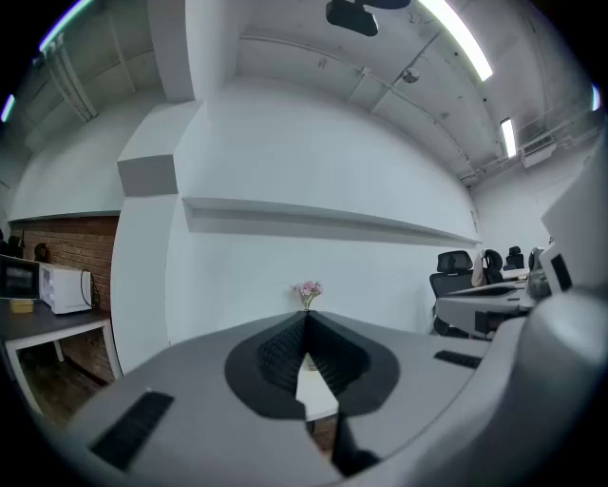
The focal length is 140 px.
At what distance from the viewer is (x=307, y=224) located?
3.077ft

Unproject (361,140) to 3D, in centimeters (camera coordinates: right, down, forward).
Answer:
(51.5, -93.3, 107.6)

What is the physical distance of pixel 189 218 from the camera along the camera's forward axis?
2.288ft

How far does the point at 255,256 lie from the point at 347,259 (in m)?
0.61

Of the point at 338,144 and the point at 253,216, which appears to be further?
the point at 338,144

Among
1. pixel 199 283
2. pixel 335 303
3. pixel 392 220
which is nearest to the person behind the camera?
pixel 199 283

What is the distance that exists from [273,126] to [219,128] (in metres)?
0.36

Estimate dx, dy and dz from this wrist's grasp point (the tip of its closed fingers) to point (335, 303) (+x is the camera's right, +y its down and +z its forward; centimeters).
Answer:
(19.9, 34.3, 78.0)

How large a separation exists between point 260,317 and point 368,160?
1.39 m

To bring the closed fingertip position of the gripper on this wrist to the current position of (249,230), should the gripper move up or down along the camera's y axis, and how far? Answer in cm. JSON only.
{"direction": "up", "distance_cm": 13.2}

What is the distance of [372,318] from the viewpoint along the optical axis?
95.3 centimetres

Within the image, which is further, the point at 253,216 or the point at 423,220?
the point at 423,220

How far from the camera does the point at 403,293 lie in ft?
3.57

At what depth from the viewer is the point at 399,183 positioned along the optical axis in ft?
3.67

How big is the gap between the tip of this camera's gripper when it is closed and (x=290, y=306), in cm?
77.1

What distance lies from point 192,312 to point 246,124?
4.035 ft

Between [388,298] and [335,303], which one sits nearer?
[335,303]

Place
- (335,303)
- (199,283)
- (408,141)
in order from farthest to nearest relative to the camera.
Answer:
1. (408,141)
2. (335,303)
3. (199,283)

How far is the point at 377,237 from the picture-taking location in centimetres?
110.7

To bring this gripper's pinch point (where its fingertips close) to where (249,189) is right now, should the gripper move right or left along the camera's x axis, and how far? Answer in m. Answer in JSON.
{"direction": "left", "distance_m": 0.299}

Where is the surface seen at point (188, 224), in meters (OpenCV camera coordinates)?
(-0.671, -0.115, 0.695)

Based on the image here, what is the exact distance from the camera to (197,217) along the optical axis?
2.415 feet

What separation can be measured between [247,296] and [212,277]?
0.740 ft

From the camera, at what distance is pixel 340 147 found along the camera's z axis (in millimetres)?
966

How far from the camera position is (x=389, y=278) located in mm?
1069

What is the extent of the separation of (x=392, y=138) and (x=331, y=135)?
96.6 cm

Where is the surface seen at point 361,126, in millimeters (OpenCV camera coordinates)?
(572, -1181, 1140)
